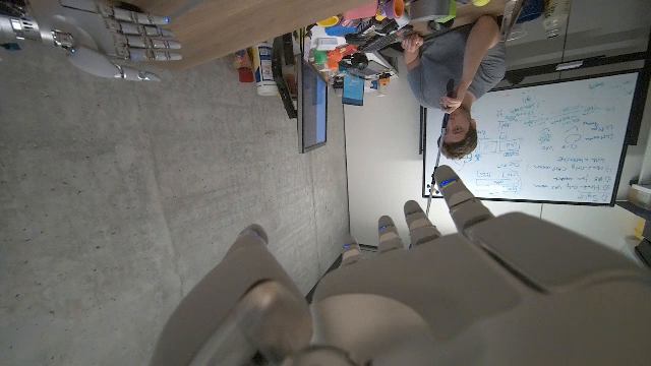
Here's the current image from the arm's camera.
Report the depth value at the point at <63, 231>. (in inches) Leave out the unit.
27.6
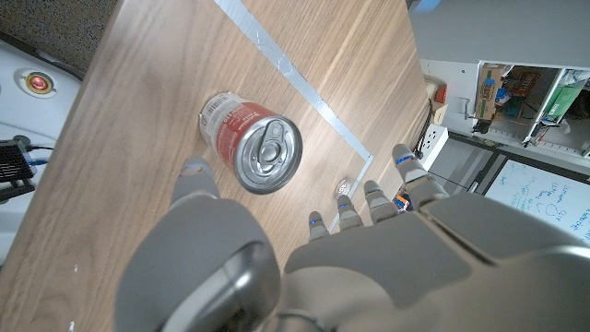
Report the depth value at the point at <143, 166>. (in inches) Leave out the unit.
8.3
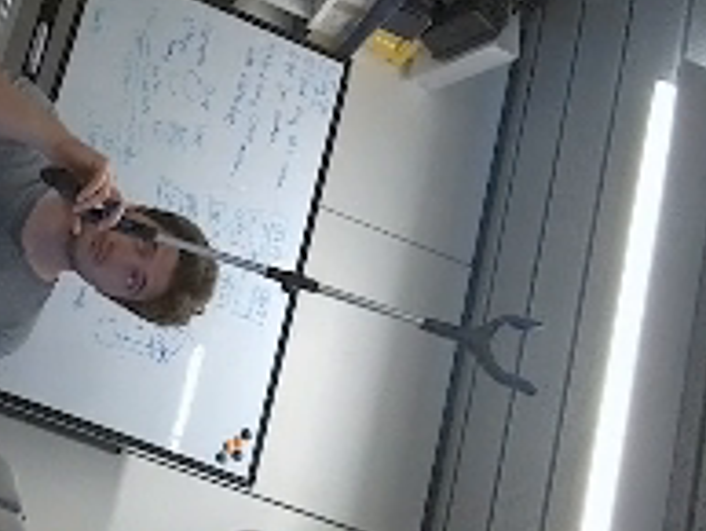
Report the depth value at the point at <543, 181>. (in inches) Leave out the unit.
112.8
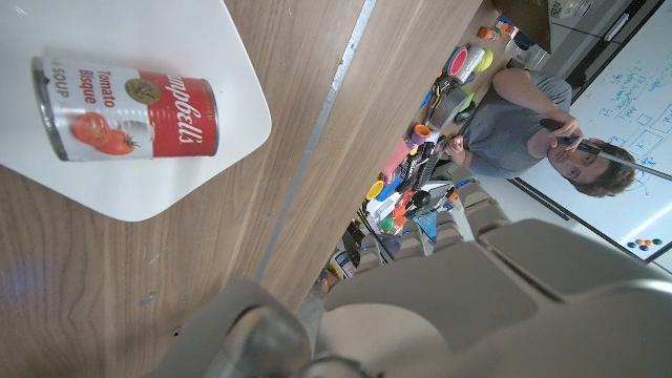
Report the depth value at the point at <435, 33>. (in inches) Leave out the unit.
16.5
